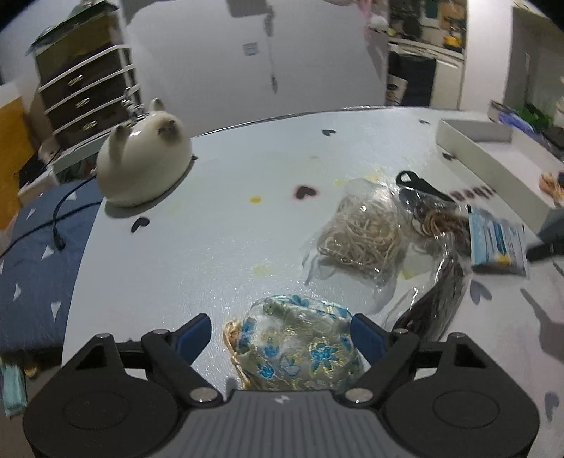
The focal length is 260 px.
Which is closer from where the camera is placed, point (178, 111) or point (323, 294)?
point (323, 294)

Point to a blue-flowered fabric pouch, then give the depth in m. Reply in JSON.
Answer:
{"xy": [299, 347], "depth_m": 0.134}

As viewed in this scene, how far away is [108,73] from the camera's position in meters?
0.61

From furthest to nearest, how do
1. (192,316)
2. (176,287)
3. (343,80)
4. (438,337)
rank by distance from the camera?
(343,80)
(176,287)
(192,316)
(438,337)

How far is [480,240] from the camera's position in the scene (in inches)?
8.63

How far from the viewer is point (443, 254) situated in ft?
0.64

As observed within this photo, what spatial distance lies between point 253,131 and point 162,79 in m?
0.71

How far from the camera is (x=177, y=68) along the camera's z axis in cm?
85.9

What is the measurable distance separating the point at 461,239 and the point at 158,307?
1.029 feet

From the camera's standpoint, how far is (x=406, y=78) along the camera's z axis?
3.840ft

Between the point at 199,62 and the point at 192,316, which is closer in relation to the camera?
the point at 192,316

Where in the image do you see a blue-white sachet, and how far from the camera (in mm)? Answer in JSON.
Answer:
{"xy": [497, 239], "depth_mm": 221}

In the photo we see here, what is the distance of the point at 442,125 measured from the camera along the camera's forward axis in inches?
15.55

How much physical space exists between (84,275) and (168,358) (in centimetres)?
27.9

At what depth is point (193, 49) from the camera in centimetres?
82.7

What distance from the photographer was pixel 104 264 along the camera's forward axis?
266 mm

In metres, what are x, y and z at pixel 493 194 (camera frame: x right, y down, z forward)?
(0.333, -0.066, 0.315)

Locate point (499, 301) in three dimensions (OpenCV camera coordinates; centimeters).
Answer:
(22.1, 6.6, 19.0)

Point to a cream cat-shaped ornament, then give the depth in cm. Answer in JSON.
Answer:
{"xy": [140, 165], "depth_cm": 31.0}

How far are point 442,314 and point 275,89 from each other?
111.6 centimetres

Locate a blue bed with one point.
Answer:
(31, 253)
